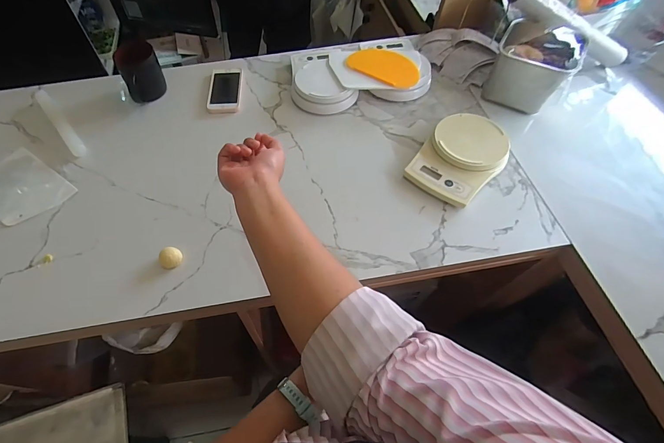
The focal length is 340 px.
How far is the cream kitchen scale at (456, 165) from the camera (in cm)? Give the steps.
Opposite edges: (489, 119), (433, 196)
True size ≈ 17.1 cm
Size in the image = √((489 − 433)² + (196 − 119)²) = 95 px
Depth = focal length × true size / size in the image = 340 × 17.1 / 95 = 61.2 cm
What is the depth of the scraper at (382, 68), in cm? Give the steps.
Opposite edges: (353, 53), (419, 80)
True size ≈ 15.1 cm
Size in the image = √((419 − 353)² + (80 − 53)²) = 71 px
Depth = focal length × true size / size in the image = 340 × 15.1 / 71 = 72.3 cm
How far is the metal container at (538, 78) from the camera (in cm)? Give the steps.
Opposite edges: (563, 27), (527, 114)
True size ≈ 18.6 cm
Size in the image = √((563 − 527)² + (114 − 27)²) = 94 px
Depth = focal length × true size / size in the image = 340 × 18.6 / 94 = 67.3 cm
